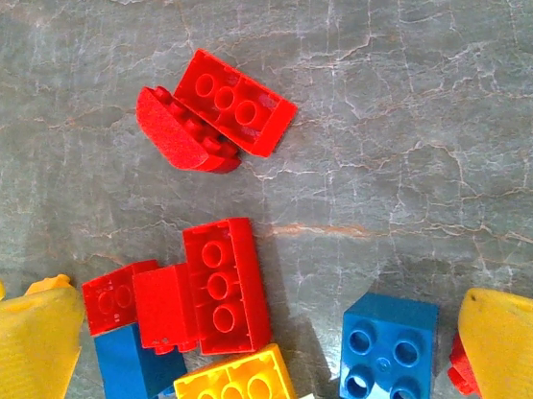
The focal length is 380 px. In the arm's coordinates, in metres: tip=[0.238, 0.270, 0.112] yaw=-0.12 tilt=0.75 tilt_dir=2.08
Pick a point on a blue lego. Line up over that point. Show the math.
Blue lego: pixel (387, 331)
Going straight down, the gripper lands at: (370, 263)
Error right in the picture ≈ 0.015 m
Error up in the picture ≈ -0.018 m
Picture right, in the arm's axes = (cos(yaw), sin(yaw)) = (cos(-0.12), sin(-0.12)) = (0.993, -0.120)
Picture up, in the arm's axes = (-sin(yaw), cos(yaw)) = (0.120, 0.993)
Move = error right × picture right + error up × picture up = 0.015 × (0.993, -0.120) + (-0.018) × (0.120, 0.993) = (0.013, -0.020) m
Goal = tip + move = (0.238, 0.270) + (0.013, -0.020) = (0.251, 0.250) m
Distance to move = √(0.013² + (-0.020)²) = 0.024 m
Lined up to begin with (within 0.02 m)? 0.024 ≥ 0.02, so no
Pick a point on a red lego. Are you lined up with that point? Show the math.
Red lego: pixel (251, 115)
Going straight down, the gripper lands at: (370, 263)
Error right in the picture ≈ -0.053 m
Error up in the picture ≈ 0.075 m
Picture right, in the arm's axes = (cos(yaw), sin(yaw)) = (cos(-0.12), sin(-0.12)) = (0.993, -0.120)
Picture up, in the arm's axes = (-sin(yaw), cos(yaw)) = (0.120, 0.993)
Move = error right × picture right + error up × picture up = -0.053 × (0.993, -0.120) + 0.075 × (0.120, 0.993) = (-0.044, 0.081) m
Goal = tip + move = (0.238, 0.270) + (-0.044, 0.081) = (0.194, 0.351) m
Distance to move = √((-0.044)² + 0.081²) = 0.092 m
Lined up (within 0.02 m)? 0.092 ≥ 0.02, so no
